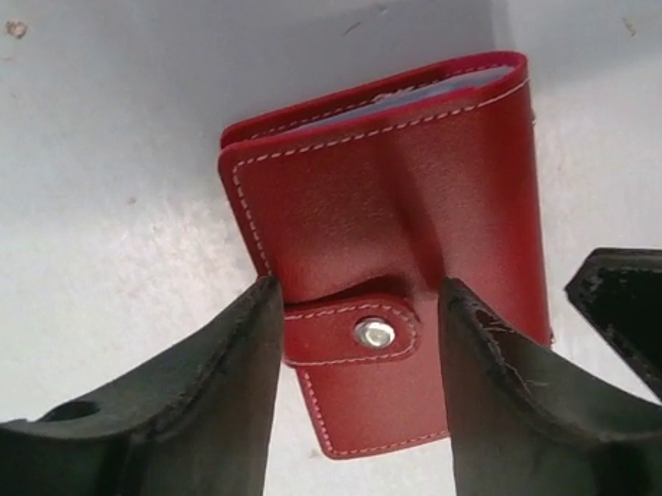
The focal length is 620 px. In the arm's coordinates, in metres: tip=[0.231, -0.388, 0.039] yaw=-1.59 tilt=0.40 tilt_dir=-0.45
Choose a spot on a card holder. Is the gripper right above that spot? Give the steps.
Card holder: at (380, 175)
Spot straight below the gripper: (358, 294)
Error right in the image ≈ 0.005 m
Error up in the image ≈ 0.030 m
Image right, in the arm's axes = (cos(yaw), sin(yaw)) = (cos(-1.59), sin(-1.59)) = (-0.019, -1.000)
Image up, in the arm's axes = (-sin(yaw), cos(yaw)) = (1.000, -0.019)
Move = error right × image right + error up × image up = 0.005 × (-0.019, -1.000) + 0.030 × (1.000, -0.019) = (0.030, -0.006) m
Target = tip + move = (0.231, -0.388) + (0.030, -0.006) = (0.261, -0.394) m
Length of the move = √(0.030² + (-0.006)²) = 0.031 m
Lined up (within 0.02 m)? 0.031 ≥ 0.02, so no
